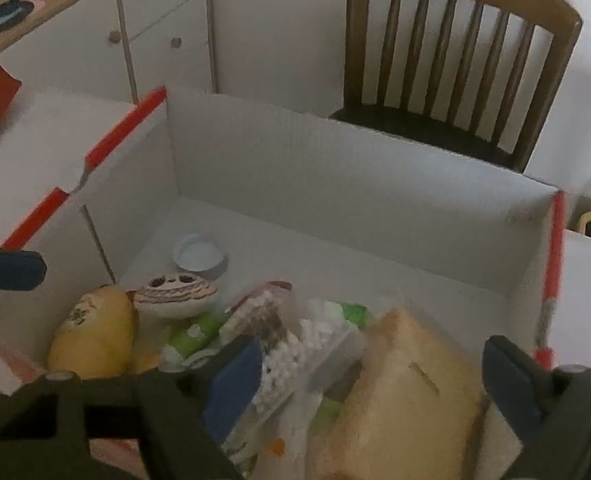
Q1. From the camera, how far is the point at (x=63, y=74)? No need to be exact. Tell me briefly.
A1. About 74 cm from the camera.

Q2. From the camera, how far is the point at (x=489, y=432)? No need to be exact. Tell me briefly.
A2. About 25 cm from the camera.

Q3. From the camera, how far is the point at (x=229, y=4)? No need to be exact. Tell me briefly.
A3. About 109 cm from the camera.

Q4. From the camera, how far is the point at (x=260, y=279)? No need to be exact. Tell me briefly.
A4. About 36 cm from the camera.

Q5. From the camera, how far is the point at (x=219, y=71)? No need to be exact. Tell me briefly.
A5. About 123 cm from the camera.

Q6. From the camera, how far is the point at (x=192, y=101)? No need to be exact. Tell me briefly.
A6. About 34 cm from the camera.

Q7. Is the point at (x=413, y=423) less than 9.6 cm from the camera?
A7. no

